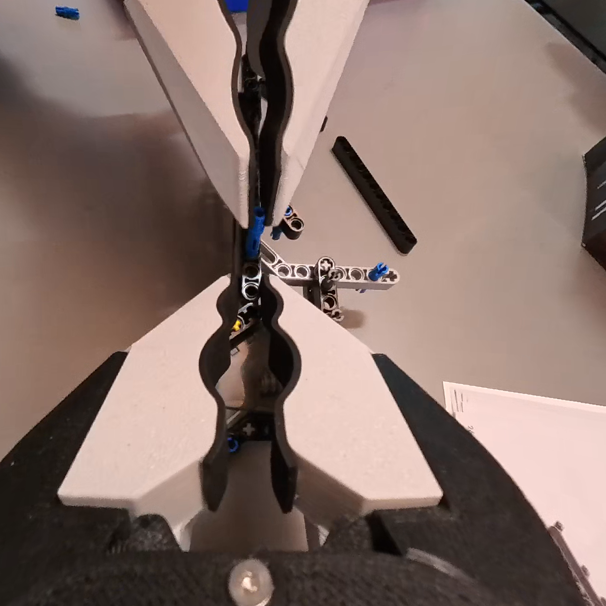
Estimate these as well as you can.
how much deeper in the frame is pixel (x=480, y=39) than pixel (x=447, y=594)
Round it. approx. 31 centimeters
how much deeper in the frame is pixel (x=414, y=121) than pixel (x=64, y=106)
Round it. approx. 7 centimeters
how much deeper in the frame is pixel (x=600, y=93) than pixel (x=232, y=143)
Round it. approx. 25 centimeters
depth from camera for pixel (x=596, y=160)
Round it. approx. 29 centimeters
